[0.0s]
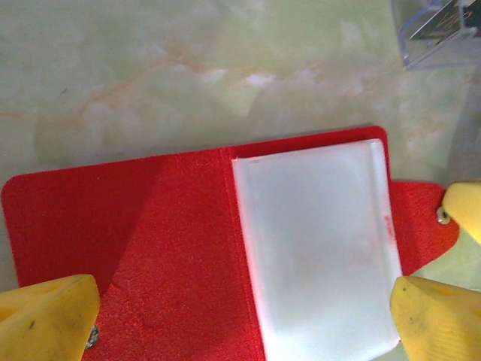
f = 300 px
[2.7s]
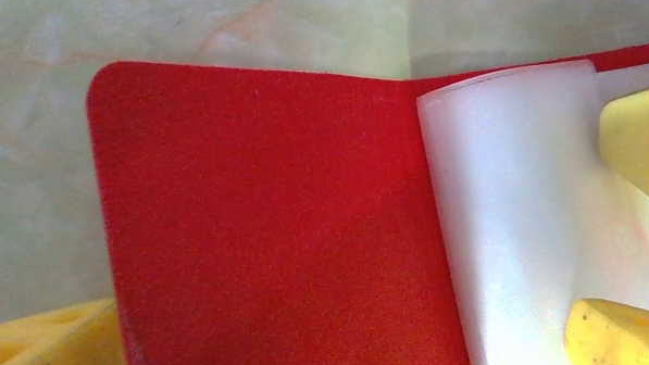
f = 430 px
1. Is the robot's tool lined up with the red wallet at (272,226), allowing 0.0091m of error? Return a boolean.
false
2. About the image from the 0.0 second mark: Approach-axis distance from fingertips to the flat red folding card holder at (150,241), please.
0.014m
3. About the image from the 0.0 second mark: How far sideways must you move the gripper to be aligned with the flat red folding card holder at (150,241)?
0.034m to the left
